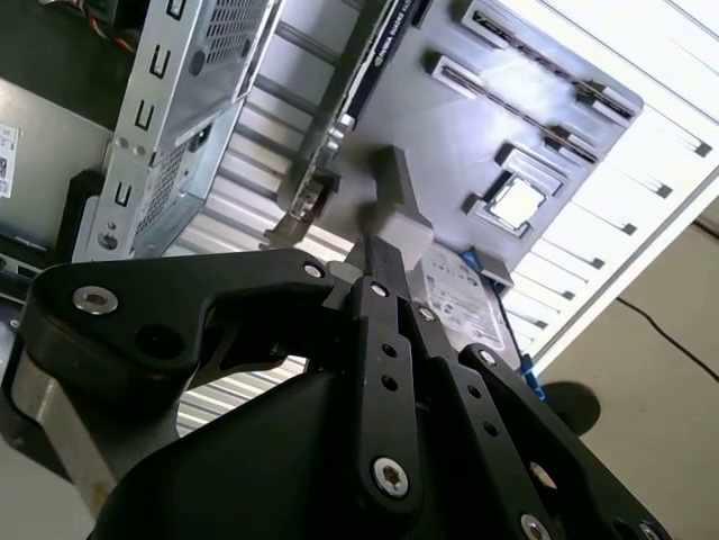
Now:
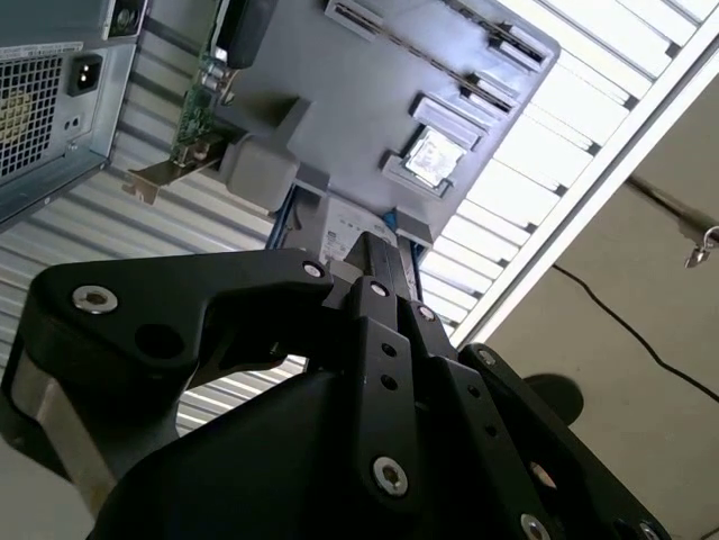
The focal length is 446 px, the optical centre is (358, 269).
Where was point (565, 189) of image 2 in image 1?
[634, 228]
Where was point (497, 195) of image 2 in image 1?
[571, 234]
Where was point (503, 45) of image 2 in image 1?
[596, 104]
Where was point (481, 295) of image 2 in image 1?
[545, 325]
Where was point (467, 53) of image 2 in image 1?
[556, 108]
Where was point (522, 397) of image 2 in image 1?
on the gripper
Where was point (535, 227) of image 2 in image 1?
[602, 263]
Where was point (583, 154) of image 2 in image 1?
[655, 197]
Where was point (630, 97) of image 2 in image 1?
[703, 144]
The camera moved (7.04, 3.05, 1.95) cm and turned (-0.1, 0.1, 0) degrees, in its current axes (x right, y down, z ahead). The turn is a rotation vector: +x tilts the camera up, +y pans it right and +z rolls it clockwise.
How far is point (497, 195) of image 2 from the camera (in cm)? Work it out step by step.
In image 1: (571, 234)
Lens distortion: small
Corrected for the turn = (571, 234) rotated by (0.1, -0.1, 0) degrees = (570, 233)
Disparity in x = 570 − 497 = 73 px
Pixels from centre = 570 − 358 = 212 px
Depth = (focal length × move right − pixels from centre × move ahead) / disparity = (446 × 7.04 − 212 × 1.95) / 73 = (3139.84 − 413.4) / 73 = 2726.44 / 73 = 37.3 cm
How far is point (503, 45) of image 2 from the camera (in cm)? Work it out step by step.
In image 1: (596, 104)
Lens distortion: small
Corrected for the turn = (596, 104) rotated by (0.1, -0.1, 0) degrees = (595, 103)
Disparity in x = 595 − 503 = 92 px
Pixels from centre = 595 − 358 = 237 px
Depth = (focal length × move right − pixels from centre × move ahead) / disparity = (446 × 7.04 − 237 × 1.95) / 92 = (3139.84 − 462.15) / 92 = 2677.69 / 92 = 29.1 cm
